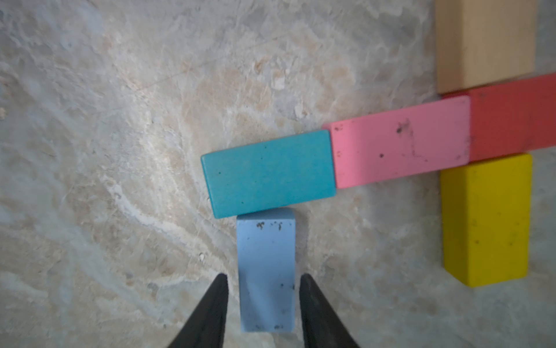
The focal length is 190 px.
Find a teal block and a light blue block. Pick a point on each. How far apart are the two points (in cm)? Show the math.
Teal block: at (267, 173), depth: about 9.1 cm
Light blue block: at (266, 271), depth: about 9.8 cm
Difference in the image plane: about 4.6 cm
Depth difference = 9.8 - 9.1 = 0.7 cm
Straight-line distance = sqrt(difference in the image plane^2 + depth difference^2) = sqrt(4.6^2 + 0.7^2) = 4.7 cm
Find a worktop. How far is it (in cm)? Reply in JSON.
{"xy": [90, 150], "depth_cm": 10.2}
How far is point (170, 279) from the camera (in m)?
0.117
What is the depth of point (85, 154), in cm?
10.2
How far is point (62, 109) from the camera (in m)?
0.098
